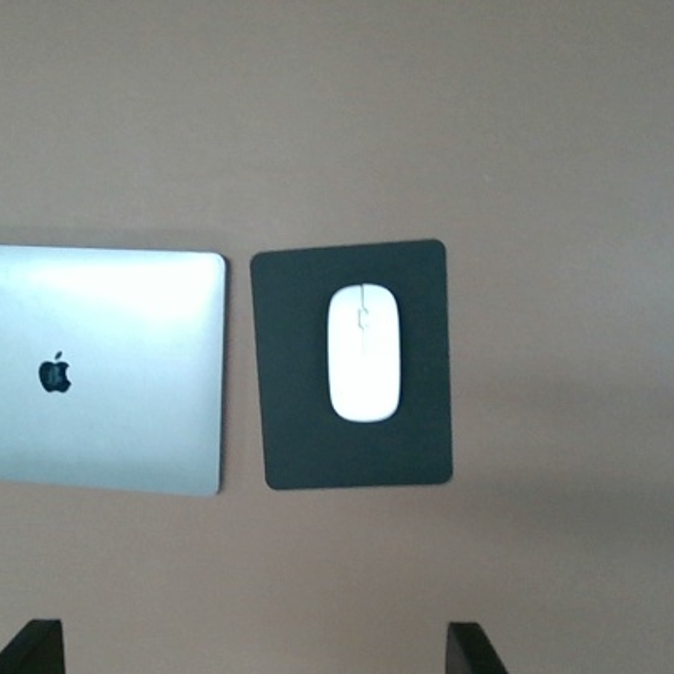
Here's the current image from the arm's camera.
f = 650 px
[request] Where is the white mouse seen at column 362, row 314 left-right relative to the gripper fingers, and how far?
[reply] 6.5 centimetres right
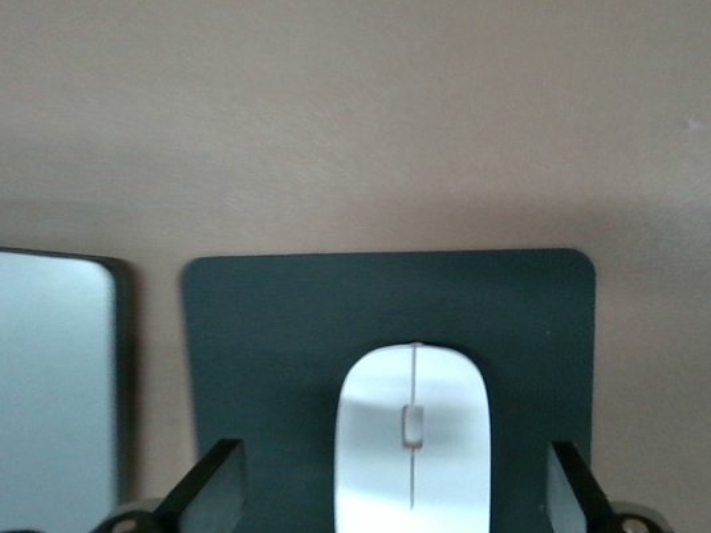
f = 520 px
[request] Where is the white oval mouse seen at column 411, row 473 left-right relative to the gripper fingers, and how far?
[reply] 0.4 centimetres right
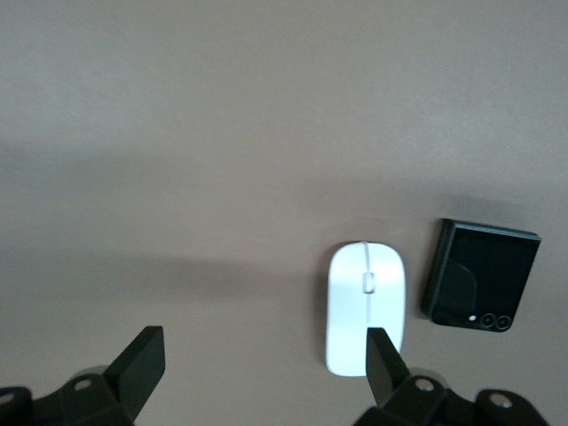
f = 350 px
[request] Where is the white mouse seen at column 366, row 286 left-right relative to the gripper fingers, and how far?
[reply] 6.6 centimetres right
